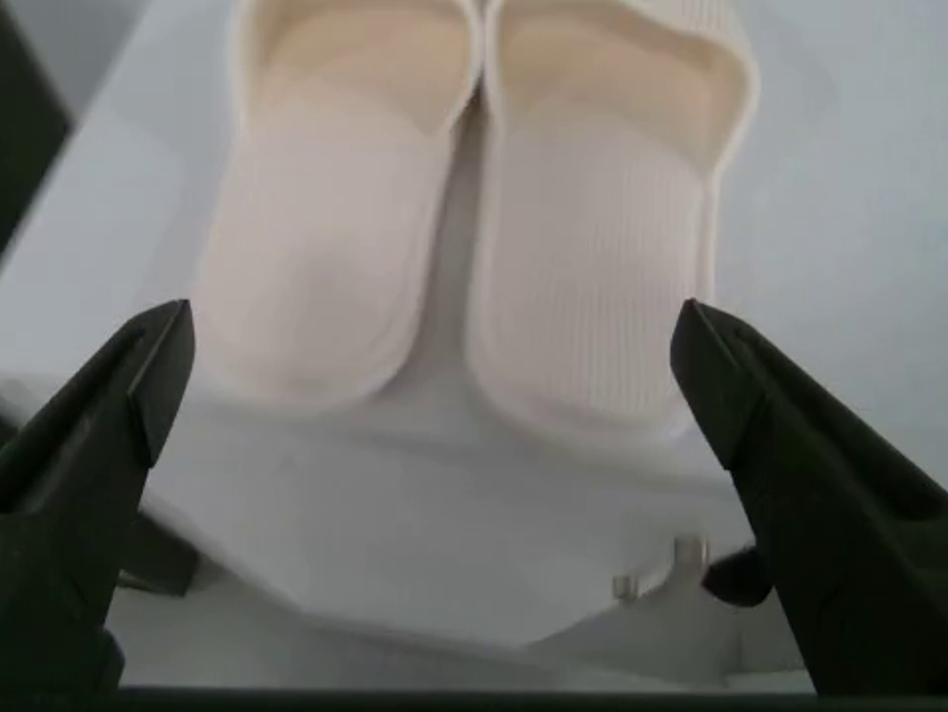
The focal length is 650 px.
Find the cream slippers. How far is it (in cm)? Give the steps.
Pixel: (338, 217)
Endpoints: (223, 182), (437, 213)
Apparent span = √((437 − 223)² + (213 − 182)²) = 216 px
Real span ≈ 7.9 cm
Depth = focal length × real span / apparent span = 650 × 7.9 / 216 = 23.8 cm
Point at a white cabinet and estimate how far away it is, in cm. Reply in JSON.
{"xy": [873, 235], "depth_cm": 23.6}
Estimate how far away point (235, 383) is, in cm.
20.1
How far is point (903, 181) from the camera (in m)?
0.245
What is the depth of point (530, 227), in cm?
22.1
